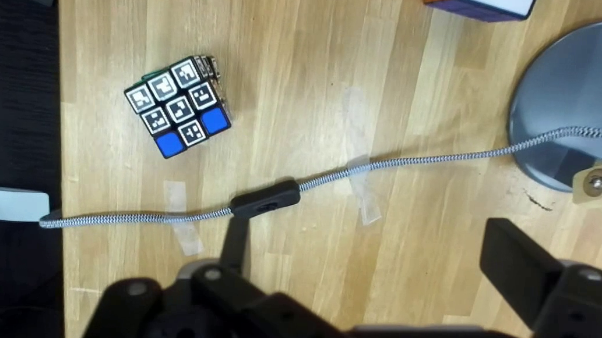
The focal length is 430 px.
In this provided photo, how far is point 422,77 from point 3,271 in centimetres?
123.1

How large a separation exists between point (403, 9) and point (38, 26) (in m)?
0.95

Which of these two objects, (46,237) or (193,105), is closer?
(193,105)

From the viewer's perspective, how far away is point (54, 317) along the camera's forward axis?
1.17m

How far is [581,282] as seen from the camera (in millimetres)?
113

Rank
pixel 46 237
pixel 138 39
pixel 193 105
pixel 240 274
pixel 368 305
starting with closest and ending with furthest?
1. pixel 240 274
2. pixel 193 105
3. pixel 138 39
4. pixel 368 305
5. pixel 46 237

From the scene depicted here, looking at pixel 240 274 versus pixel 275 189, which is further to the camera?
pixel 275 189

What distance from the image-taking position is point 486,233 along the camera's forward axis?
0.524 feet

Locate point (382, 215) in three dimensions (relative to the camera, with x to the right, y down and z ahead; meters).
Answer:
(0.073, 0.042, 0.388)

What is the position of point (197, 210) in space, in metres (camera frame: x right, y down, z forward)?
(-0.091, 0.037, 0.374)

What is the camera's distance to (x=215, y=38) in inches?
13.11

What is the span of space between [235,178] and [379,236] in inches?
5.62

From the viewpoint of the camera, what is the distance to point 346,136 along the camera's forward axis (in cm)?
36.4

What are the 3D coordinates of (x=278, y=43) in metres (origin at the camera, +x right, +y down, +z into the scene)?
(-0.018, -0.098, 0.337)

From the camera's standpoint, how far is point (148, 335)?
9.4 centimetres

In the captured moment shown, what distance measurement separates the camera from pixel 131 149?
0.35 meters

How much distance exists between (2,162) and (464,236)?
1111 millimetres

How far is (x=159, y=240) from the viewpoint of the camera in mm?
379

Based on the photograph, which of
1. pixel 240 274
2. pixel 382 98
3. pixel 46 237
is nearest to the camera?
pixel 240 274

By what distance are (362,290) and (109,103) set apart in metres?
0.28

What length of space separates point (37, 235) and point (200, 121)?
3.406 ft

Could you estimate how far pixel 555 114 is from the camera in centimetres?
36.9

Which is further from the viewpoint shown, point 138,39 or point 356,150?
point 356,150
